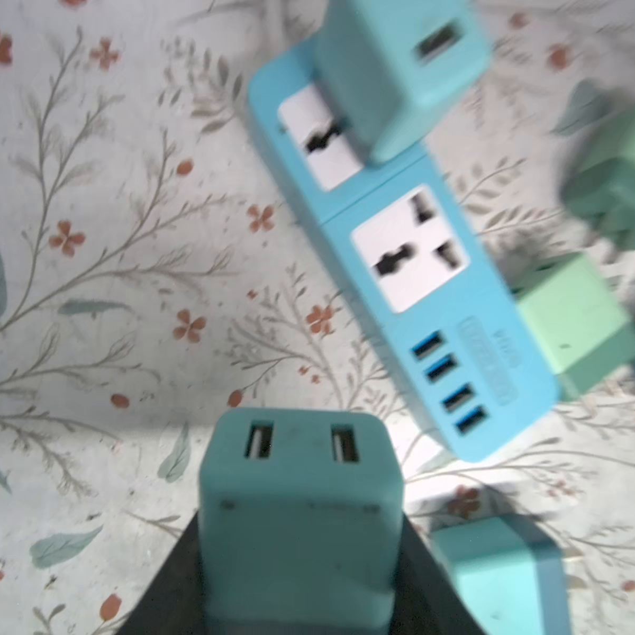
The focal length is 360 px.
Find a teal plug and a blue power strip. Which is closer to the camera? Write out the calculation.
Teal plug: at (300, 472), depth: about 7.0 cm
Blue power strip: at (381, 219), depth: about 13.2 cm
Comparison: 7.0 < 13.2
Closer to the camera: teal plug
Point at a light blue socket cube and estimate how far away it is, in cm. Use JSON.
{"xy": [392, 87], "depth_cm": 8.8}
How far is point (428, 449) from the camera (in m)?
0.165
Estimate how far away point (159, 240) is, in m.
0.156
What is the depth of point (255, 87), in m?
0.128
